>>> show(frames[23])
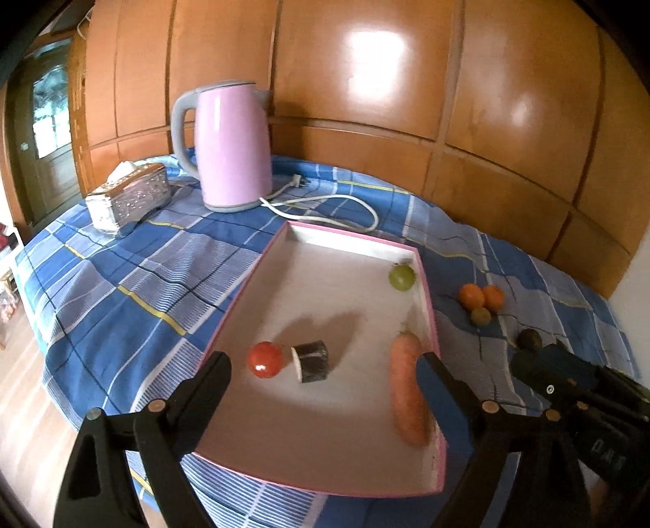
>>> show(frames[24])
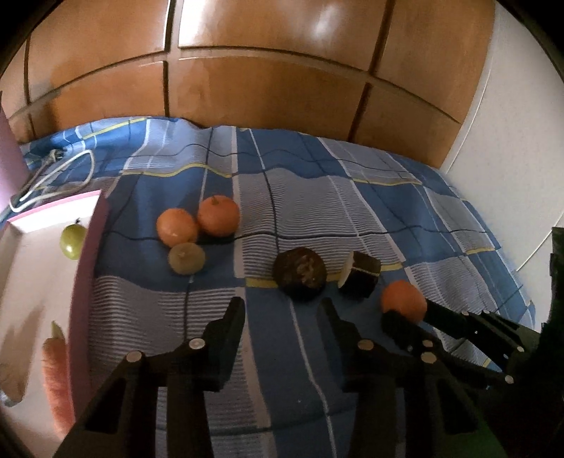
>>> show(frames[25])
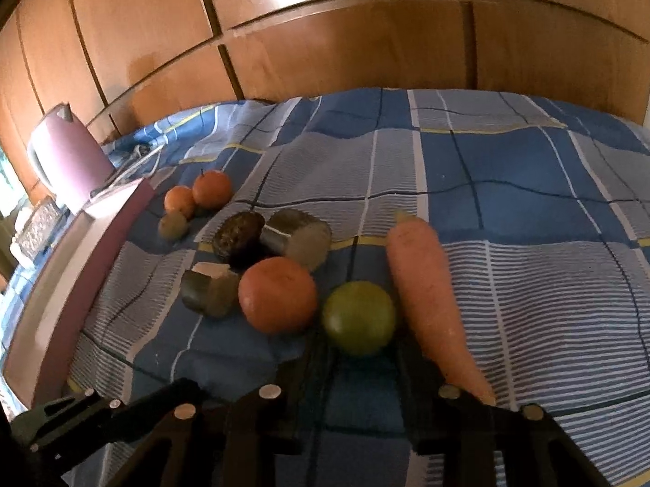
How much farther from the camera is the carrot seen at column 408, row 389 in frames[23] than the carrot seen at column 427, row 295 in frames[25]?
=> 5.8cm
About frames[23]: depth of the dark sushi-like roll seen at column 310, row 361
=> 18.4cm
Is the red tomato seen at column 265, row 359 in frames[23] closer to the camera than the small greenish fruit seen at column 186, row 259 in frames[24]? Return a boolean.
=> False
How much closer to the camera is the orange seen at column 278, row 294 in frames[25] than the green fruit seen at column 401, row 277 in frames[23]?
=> 16.1cm
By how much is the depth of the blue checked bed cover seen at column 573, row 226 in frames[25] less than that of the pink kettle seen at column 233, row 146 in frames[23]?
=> 20.3cm
